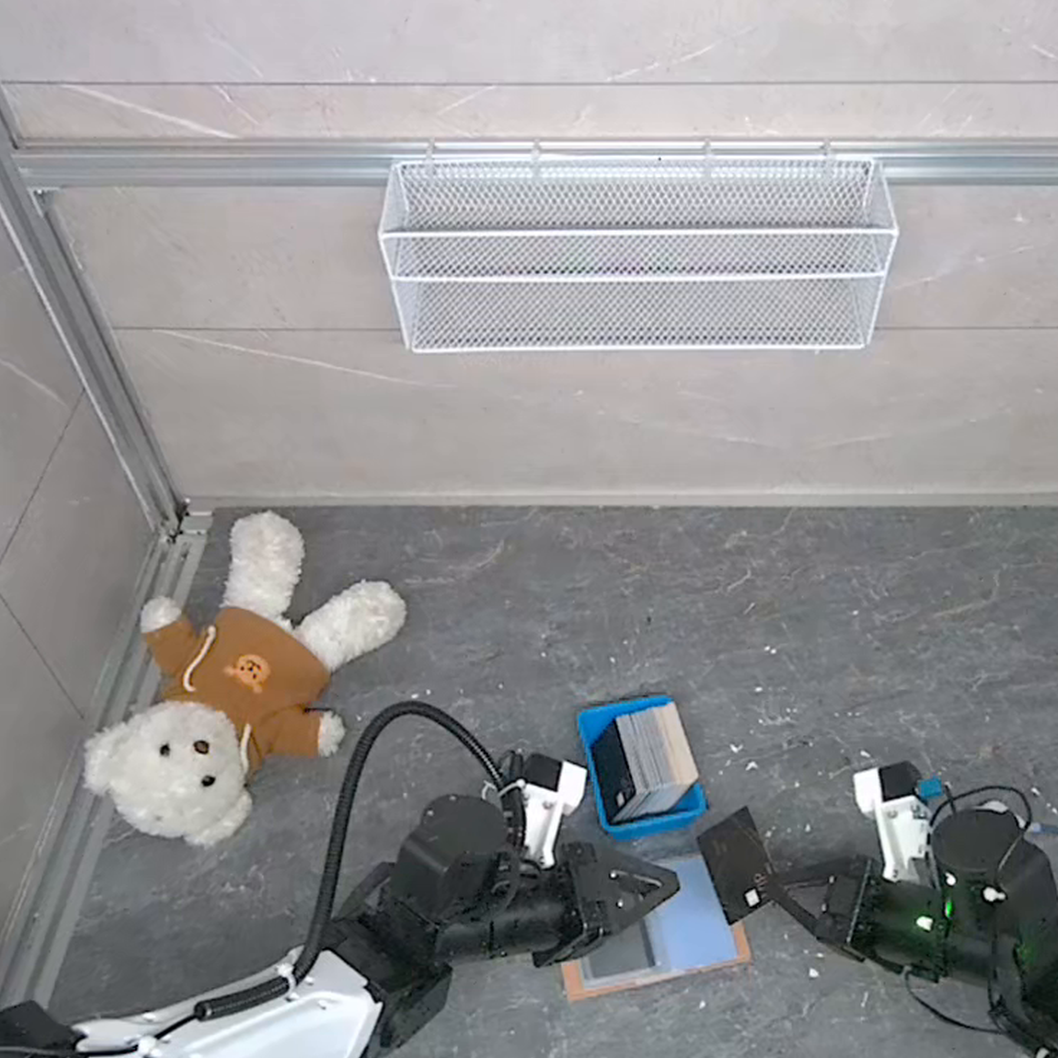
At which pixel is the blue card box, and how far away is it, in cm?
(639, 750), 96.4 cm
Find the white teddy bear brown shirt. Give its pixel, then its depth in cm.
(246, 681), 97.8 cm
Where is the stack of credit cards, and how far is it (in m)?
(645, 760), 0.954 m
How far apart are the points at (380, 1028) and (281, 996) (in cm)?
7.8
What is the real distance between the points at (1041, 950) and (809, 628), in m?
0.502
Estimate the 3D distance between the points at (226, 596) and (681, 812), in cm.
49.7
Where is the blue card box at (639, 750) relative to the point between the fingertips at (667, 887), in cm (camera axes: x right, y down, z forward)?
-1.8, -8.1, 16.1
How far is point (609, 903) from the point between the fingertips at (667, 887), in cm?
7.4
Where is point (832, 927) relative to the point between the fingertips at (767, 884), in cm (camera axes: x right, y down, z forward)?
3.1, 0.3, -9.6
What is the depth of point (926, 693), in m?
1.068
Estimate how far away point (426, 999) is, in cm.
65.2
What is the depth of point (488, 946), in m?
0.716
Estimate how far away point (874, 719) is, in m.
1.058
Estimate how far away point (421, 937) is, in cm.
66.6
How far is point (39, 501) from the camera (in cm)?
101.5
